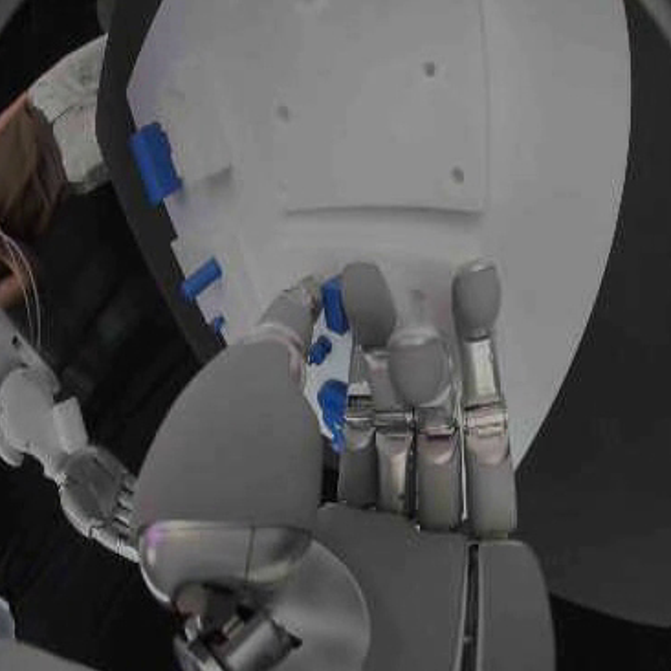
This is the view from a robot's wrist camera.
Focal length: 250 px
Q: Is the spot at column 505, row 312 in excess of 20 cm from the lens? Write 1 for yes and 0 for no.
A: 0
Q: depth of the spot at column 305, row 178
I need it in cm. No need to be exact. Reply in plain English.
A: The spot at column 305, row 178 lies at roughly 12 cm from the camera.
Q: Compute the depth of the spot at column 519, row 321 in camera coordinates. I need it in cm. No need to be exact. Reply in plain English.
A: Measured from the camera, the spot at column 519, row 321 is 10 cm away.
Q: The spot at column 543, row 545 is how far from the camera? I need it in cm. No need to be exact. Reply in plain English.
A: From where the picture was taken, the spot at column 543, row 545 is about 16 cm away.
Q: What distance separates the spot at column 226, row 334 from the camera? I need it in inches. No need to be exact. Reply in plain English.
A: In this image, the depth of the spot at column 226, row 334 is roughly 14 in.
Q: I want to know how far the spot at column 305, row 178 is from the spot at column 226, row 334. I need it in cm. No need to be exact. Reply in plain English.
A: The spot at column 305, row 178 and the spot at column 226, row 334 are 27 cm apart.
